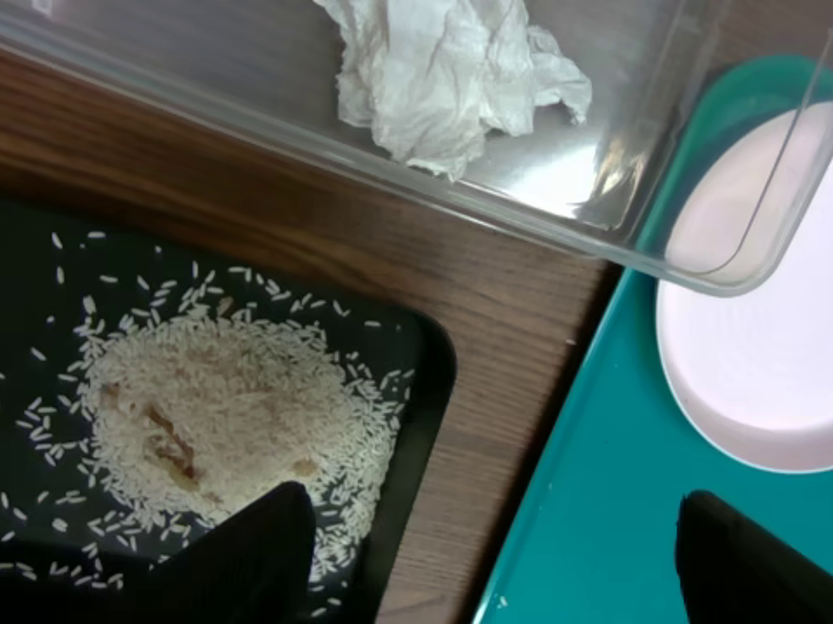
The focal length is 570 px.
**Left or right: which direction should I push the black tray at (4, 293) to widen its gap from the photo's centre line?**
left

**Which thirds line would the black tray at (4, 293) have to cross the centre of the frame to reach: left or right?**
right

